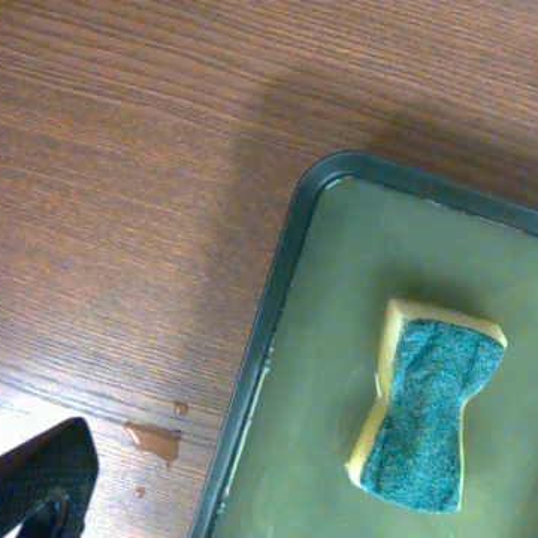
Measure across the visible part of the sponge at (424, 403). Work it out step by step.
Physical size ≈ 9.4 cm
Opposite edges: (396, 504), (451, 312)
Size in pixels = √((451 - 396)² + (504 - 312)²) = 200 px
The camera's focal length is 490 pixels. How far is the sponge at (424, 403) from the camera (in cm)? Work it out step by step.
Depth = focal length × physical size / size in pixels = 490 × 9.4 / 200 = 23.0 cm
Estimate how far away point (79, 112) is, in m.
0.243
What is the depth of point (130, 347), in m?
0.255
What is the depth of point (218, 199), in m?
0.246
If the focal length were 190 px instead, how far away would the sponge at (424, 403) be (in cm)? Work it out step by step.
Depth = focal length × physical size / size in pixels = 190 × 9.4 / 200 = 8.9 cm
